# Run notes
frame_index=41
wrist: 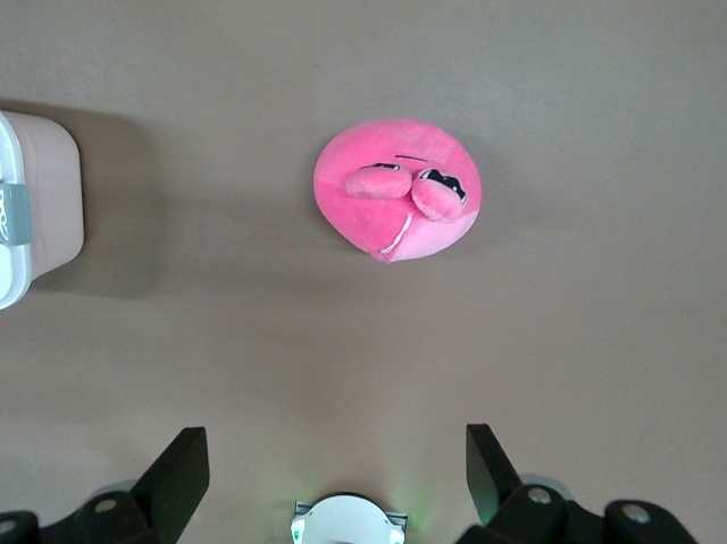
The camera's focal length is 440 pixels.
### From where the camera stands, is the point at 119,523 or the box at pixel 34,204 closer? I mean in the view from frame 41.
point at 119,523

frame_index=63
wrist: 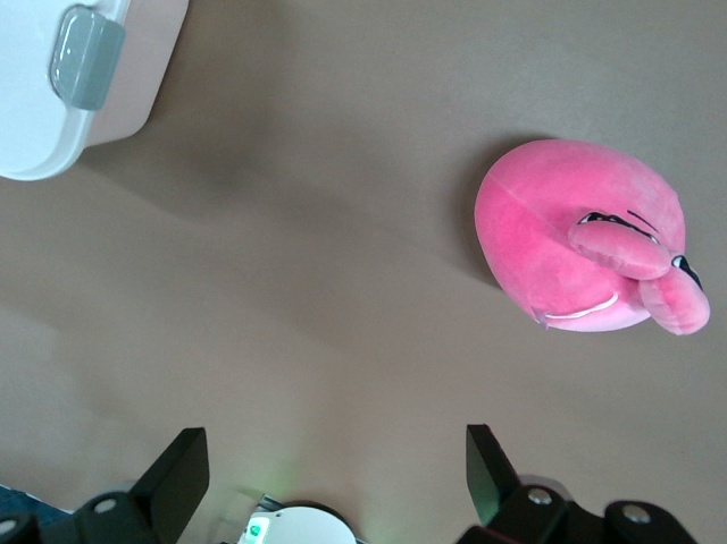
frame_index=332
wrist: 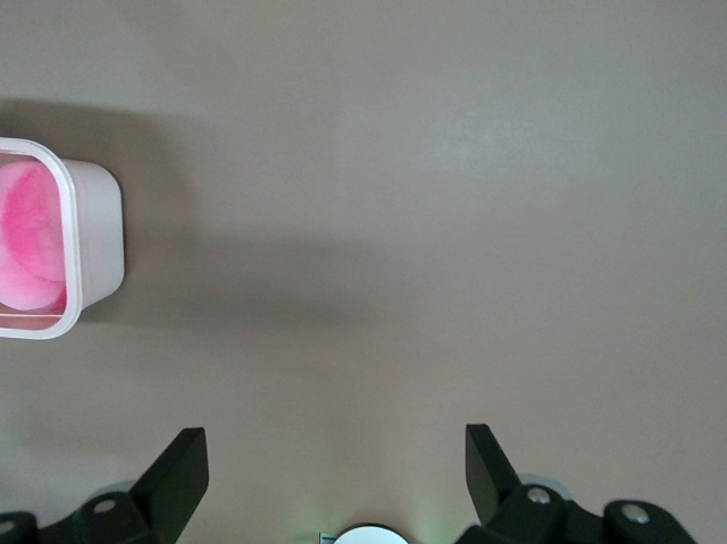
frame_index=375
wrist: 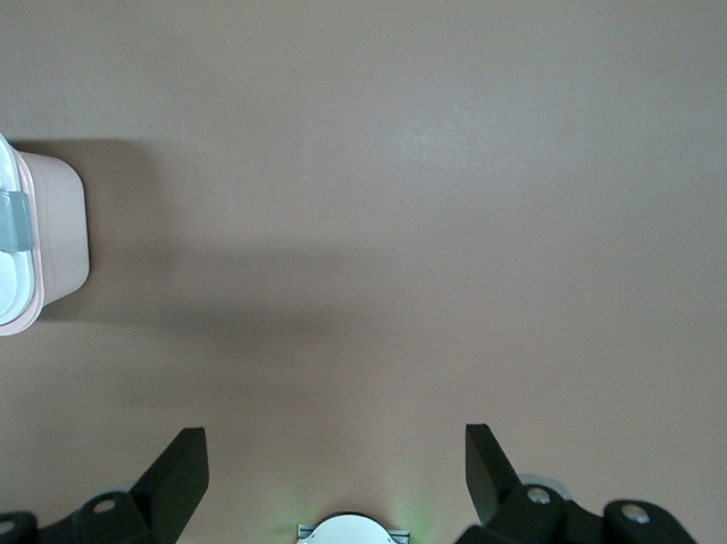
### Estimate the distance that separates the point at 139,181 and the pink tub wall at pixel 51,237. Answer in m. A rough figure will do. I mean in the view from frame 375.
0.14

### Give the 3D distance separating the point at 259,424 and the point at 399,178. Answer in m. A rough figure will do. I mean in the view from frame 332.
0.44

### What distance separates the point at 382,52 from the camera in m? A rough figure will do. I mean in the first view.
0.53

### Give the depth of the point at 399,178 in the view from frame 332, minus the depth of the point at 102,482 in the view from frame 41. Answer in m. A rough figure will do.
-0.15

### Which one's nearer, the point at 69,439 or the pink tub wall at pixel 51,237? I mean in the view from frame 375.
pink tub wall at pixel 51,237

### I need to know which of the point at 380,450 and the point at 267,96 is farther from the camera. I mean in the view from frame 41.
point at 380,450

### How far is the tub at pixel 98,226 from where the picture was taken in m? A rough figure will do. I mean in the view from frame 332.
0.56

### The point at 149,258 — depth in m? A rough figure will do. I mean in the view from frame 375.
0.64

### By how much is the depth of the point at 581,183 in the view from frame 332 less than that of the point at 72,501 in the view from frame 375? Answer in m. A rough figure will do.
0.16

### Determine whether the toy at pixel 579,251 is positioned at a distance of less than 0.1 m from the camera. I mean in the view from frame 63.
no

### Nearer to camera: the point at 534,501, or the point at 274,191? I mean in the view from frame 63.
point at 534,501

